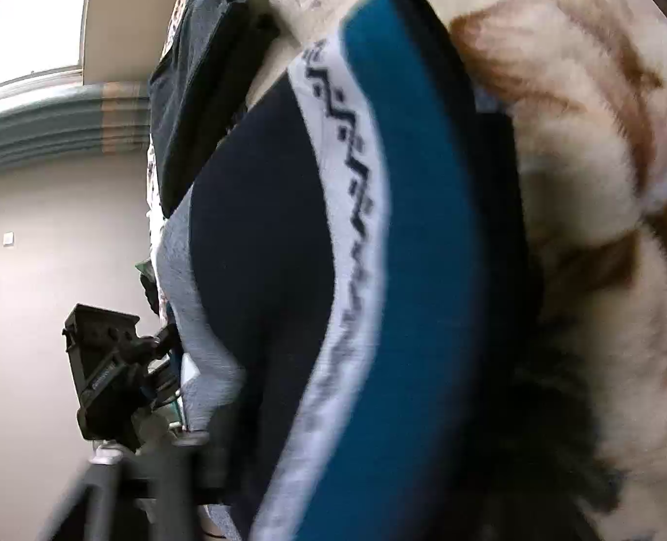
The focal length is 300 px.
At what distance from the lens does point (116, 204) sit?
1.699 meters

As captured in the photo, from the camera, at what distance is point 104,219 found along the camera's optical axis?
164.7 cm

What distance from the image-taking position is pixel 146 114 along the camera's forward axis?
1.373m

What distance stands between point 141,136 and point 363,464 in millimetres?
2177

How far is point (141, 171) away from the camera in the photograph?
1805mm

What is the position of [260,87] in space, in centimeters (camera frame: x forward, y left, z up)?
(19.3, 5.3, 14.3)

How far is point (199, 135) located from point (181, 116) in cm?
2.7

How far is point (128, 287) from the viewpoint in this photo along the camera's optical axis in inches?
67.29

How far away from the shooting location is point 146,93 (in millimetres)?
1255

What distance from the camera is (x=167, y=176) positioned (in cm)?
29.5

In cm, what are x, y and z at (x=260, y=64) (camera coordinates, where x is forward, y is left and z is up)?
(18.7, 5.3, 16.2)

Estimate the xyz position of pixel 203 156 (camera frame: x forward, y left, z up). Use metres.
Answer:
(0.268, 0.129, 0.120)

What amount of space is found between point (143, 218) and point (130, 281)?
1.516 ft

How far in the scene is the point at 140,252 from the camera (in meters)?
1.788

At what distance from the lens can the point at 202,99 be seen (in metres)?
0.206
